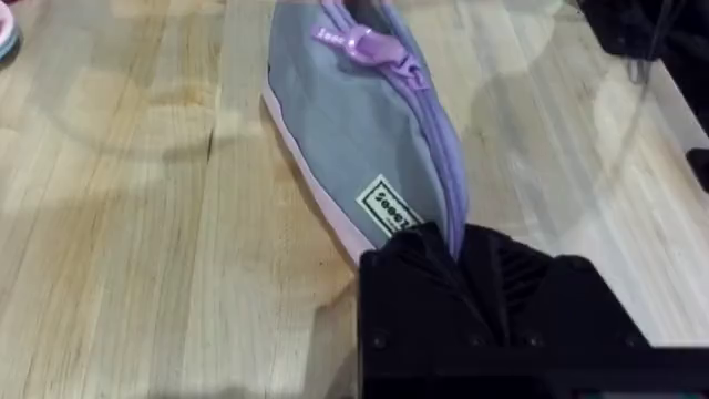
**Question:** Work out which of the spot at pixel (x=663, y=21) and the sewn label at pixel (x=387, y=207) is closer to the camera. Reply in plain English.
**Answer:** The sewn label at pixel (x=387, y=207) is nearer.

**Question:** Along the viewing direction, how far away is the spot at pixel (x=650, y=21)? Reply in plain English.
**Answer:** Estimated at 42.6 cm.

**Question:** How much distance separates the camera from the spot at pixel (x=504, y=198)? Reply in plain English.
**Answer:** Roughly 30.4 cm.

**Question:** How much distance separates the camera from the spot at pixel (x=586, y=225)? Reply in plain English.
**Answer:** It's roughly 30.5 cm from the lens.

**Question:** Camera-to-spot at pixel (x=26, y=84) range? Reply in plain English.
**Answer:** Close to 28.0 cm.

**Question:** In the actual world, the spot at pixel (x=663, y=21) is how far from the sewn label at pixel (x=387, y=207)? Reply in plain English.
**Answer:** roughly 41.9 cm

